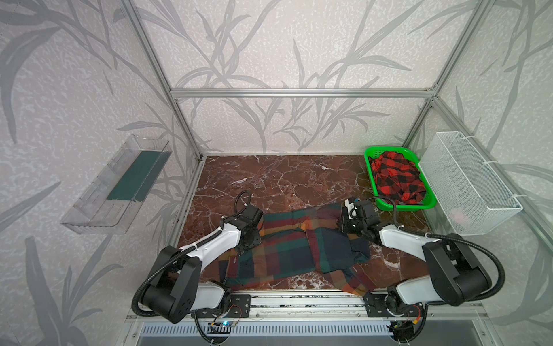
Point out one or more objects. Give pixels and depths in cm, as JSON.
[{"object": "green plastic basket", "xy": [429, 201], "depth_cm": 95.0}, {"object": "multicolour plaid shirt", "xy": [295, 240], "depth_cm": 88.0}, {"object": "red black plaid shirt", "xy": [397, 178], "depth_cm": 103.1}, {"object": "pink object in basket", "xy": [458, 215], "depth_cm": 75.6}, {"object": "aluminium front rail", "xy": [295, 305], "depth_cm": 77.2}, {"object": "white wire mesh basket", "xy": [465, 198], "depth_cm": 80.7}]
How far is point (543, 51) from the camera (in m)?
0.576
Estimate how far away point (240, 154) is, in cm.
127.9
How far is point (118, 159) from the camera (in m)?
0.709
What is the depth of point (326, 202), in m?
1.043
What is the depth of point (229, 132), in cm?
117.7
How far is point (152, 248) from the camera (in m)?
0.880
